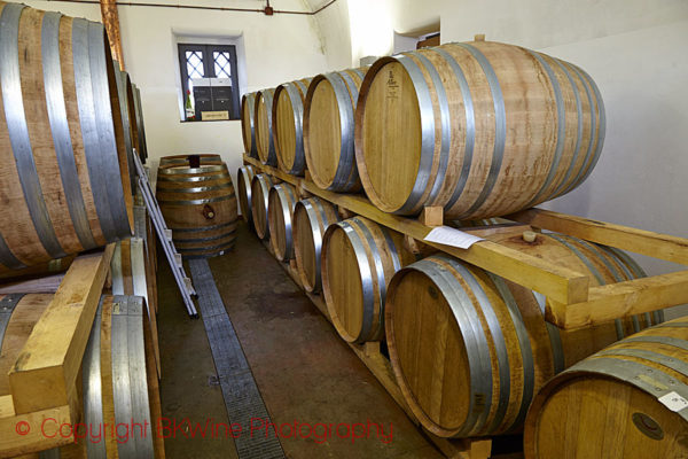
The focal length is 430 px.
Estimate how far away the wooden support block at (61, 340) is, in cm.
89.6
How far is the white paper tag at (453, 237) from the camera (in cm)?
182.0
